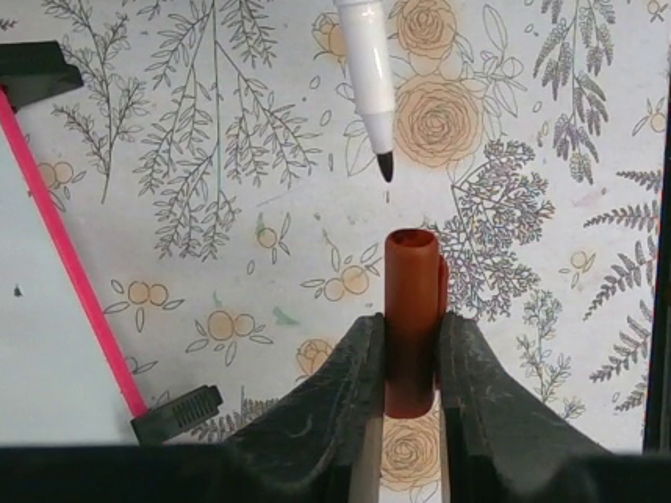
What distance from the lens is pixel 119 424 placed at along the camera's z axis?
27.0 centimetres

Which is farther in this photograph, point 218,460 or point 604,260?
point 604,260

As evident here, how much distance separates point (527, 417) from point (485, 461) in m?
0.018

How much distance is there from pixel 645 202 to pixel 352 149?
5.36 inches

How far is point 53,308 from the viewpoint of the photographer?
0.265 metres

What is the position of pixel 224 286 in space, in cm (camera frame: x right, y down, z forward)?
(-4.6, 1.5, 29.8)

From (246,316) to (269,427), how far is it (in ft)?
0.711

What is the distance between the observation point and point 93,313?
27.4 cm

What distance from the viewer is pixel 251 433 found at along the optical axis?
0.273 ft

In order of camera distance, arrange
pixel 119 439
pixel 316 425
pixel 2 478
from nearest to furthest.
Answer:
pixel 2 478 < pixel 316 425 < pixel 119 439

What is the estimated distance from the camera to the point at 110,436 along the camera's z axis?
26.7 centimetres

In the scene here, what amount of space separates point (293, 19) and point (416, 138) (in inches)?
2.84

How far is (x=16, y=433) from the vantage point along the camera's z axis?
24.5 cm

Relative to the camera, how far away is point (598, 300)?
11.70 inches

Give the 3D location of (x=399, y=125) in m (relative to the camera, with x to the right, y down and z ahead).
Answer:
(0.029, -0.055, 0.292)

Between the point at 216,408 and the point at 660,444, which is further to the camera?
the point at 660,444

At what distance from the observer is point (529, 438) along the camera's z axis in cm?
7.7

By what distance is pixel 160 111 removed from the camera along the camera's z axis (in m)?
0.293

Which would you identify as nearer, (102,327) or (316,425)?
(316,425)

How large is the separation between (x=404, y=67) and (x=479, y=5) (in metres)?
0.043

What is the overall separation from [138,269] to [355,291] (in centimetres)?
9.2

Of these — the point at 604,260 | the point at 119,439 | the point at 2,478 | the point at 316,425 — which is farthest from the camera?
the point at 604,260

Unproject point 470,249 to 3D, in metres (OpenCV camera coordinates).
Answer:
(0.061, -0.001, 0.296)
